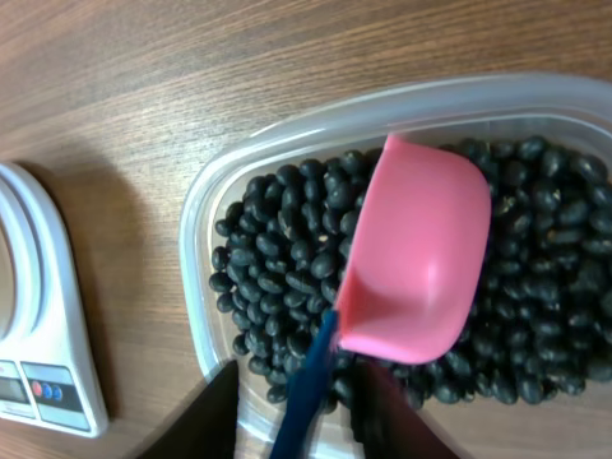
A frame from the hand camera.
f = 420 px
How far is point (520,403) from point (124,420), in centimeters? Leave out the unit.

27.5

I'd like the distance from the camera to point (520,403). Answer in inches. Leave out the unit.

7.1

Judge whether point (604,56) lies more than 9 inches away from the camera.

No.

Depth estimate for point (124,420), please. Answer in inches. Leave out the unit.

12.3

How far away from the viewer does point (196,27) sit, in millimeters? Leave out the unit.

231

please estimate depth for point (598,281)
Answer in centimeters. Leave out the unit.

12.6

